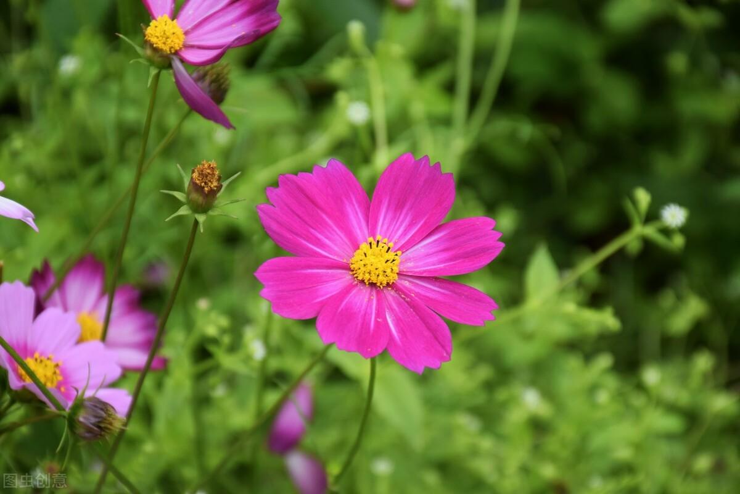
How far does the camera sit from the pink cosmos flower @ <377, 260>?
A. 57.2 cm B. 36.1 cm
B. 36.1 cm
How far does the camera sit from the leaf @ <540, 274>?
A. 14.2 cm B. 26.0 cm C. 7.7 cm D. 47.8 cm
D. 47.8 cm
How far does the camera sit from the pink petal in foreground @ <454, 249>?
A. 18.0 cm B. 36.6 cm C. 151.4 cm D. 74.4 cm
B. 36.6 cm
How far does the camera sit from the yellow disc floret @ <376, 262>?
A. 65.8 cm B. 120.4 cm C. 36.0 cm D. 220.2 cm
C. 36.0 cm
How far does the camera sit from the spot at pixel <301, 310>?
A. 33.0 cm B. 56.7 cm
A. 33.0 cm
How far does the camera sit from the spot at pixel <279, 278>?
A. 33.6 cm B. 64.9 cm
A. 33.6 cm
